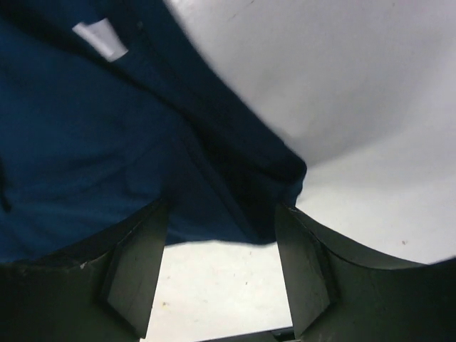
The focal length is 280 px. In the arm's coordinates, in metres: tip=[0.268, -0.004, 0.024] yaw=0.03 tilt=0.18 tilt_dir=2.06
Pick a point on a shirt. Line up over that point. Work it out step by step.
Shirt: pixel (235, 206)
Spot straight below the gripper: (221, 201)
Gap right in the picture ≈ 0.008 m
Gap up in the picture ≈ -0.004 m
Picture right, in the arm's axes = (cos(yaw), sin(yaw)) = (cos(0.03), sin(0.03)) = (1.000, 0.030)
Picture up, in the arm's axes = (-sin(yaw), cos(yaw)) = (-0.030, 1.000)
Move = gap right × picture right + gap up × picture up = 0.008 × (1.000, 0.030) + (-0.004) × (-0.030, 1.000) = (0.008, -0.004) m
Target = tip + move = (0.268, -0.004) + (0.008, -0.004) = (0.276, -0.008) m
Distance to move = √(0.008² + (-0.004)²) = 0.009 m
Lined up before moving (within 0.02 m)? 0.009 < 0.02, so yes
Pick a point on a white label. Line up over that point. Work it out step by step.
White label: pixel (100, 39)
Spot straight below the gripper: (221, 201)
Gap right in the picture ≈ -0.047 m
Gap up in the picture ≈ 0.079 m
Picture right, in the arm's axes = (cos(yaw), sin(yaw)) = (cos(0.03), sin(0.03)) = (1.000, 0.030)
Picture up, in the arm's axes = (-sin(yaw), cos(yaw)) = (-0.030, 1.000)
Move = gap right × picture right + gap up × picture up = -0.047 × (1.000, 0.030) + 0.079 × (-0.030, 1.000) = (-0.049, 0.078) m
Target = tip + move = (0.268, -0.004) + (-0.049, 0.078) = (0.219, 0.074) m
Distance to move = √((-0.049)² + 0.078²) = 0.092 m
Lined up before moving (within 0.02 m)? 0.092 ≥ 0.02, so no
